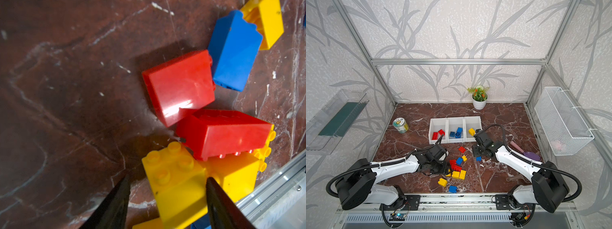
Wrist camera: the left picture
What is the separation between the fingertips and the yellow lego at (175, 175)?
0.8in

